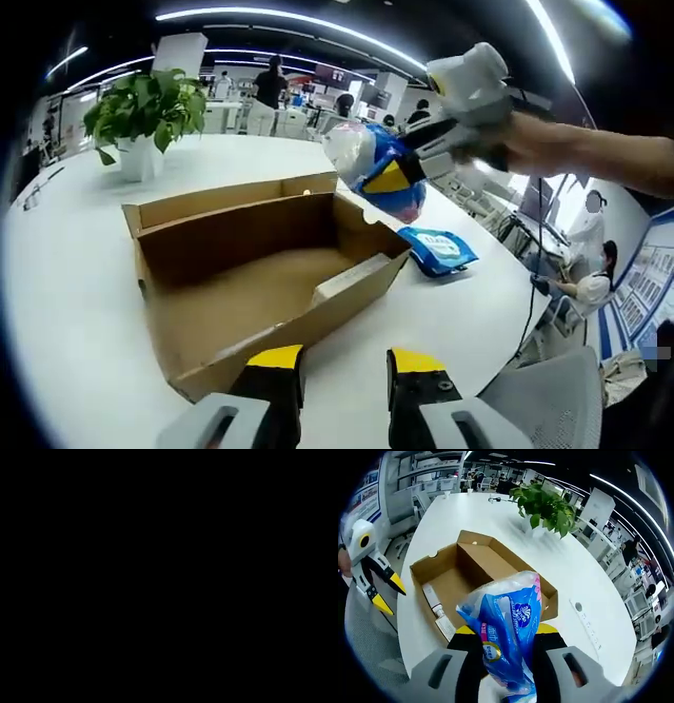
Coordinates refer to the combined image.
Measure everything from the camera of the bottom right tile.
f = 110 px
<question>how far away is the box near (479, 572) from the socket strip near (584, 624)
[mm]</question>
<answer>Around 404 mm, point to point.</answer>
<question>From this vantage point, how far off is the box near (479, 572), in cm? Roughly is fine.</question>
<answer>26 cm.</answer>
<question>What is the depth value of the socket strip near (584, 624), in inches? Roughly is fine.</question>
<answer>It's 12 in away.</answer>
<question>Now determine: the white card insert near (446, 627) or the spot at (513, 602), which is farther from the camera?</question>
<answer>The farther one is the white card insert near (446, 627).</answer>
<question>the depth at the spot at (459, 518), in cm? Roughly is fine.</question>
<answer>Depth: 56 cm.</answer>
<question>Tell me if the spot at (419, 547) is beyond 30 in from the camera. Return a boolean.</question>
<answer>False</answer>
